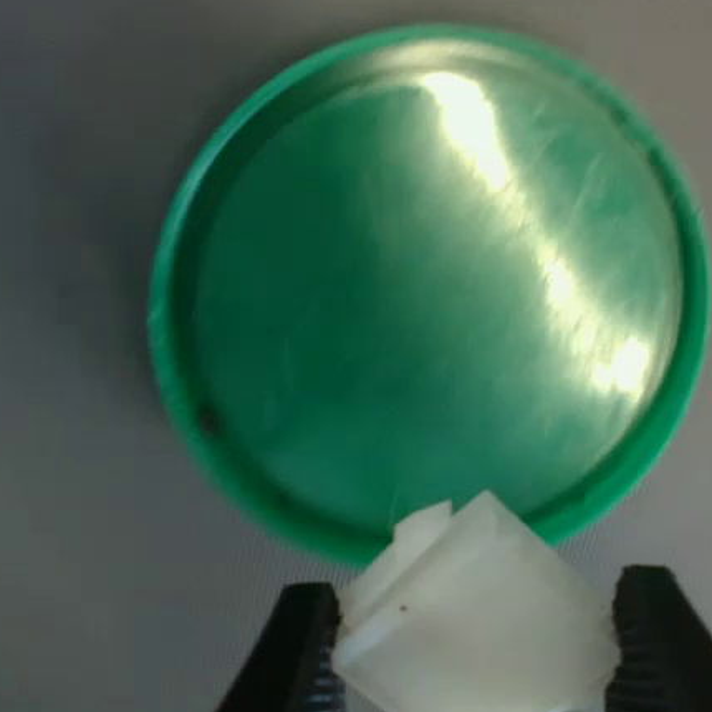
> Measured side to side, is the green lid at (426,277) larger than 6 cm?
yes
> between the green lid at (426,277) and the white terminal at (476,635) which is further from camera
green lid
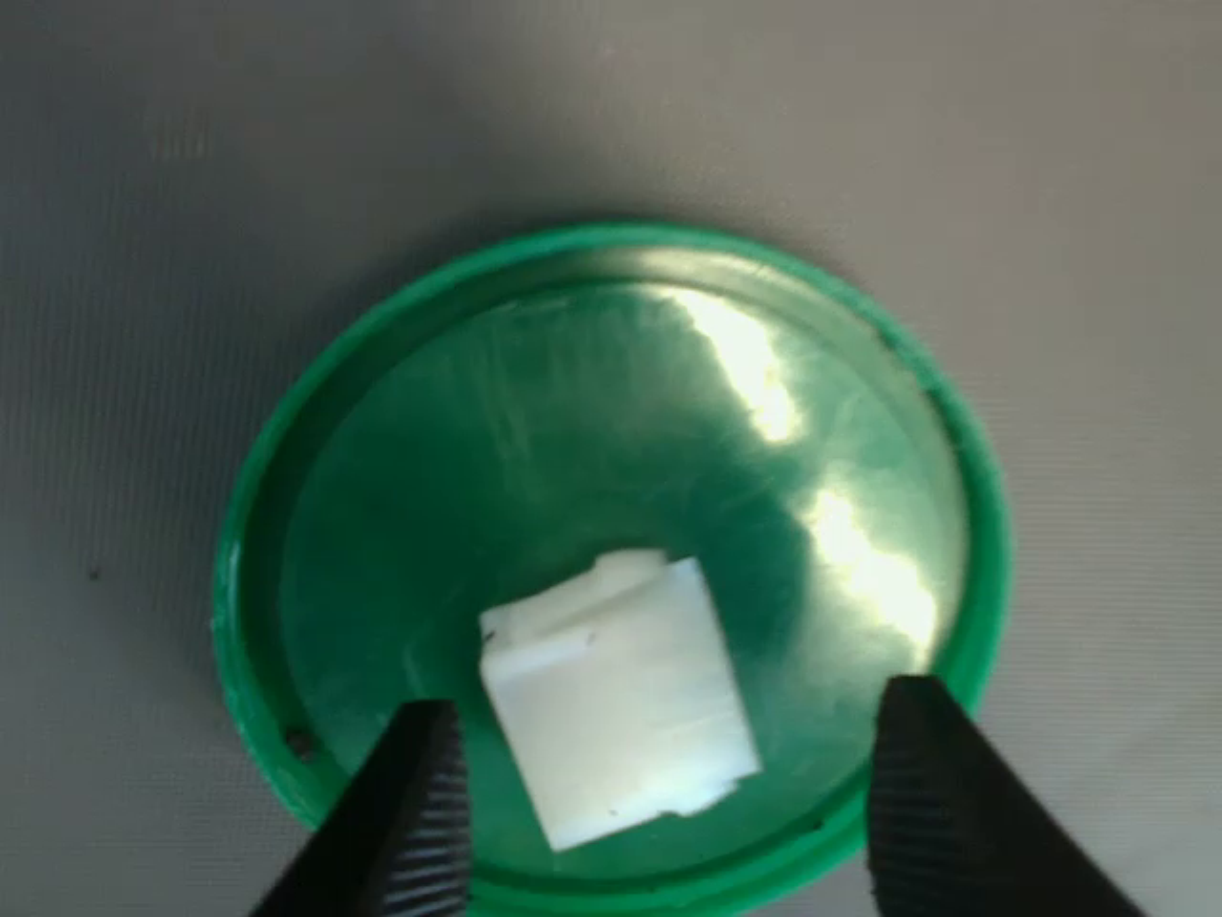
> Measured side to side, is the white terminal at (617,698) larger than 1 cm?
yes
